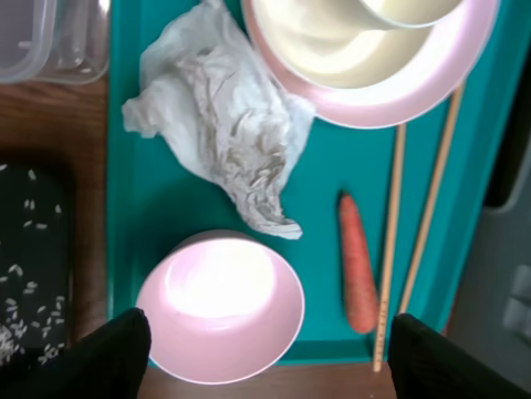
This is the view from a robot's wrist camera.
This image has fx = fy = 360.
### Which horizontal direction in the frame should the gripper slide to get away from the small orange carrot?
left

### Taking the teal tray near (165,205) as the reference point, is the small orange carrot to the right or to the left in the picture?
right

### Seen from the wrist camera, is moving the plate near (378,105) toward the teal tray near (165,205) a move to the right or to the left?
left

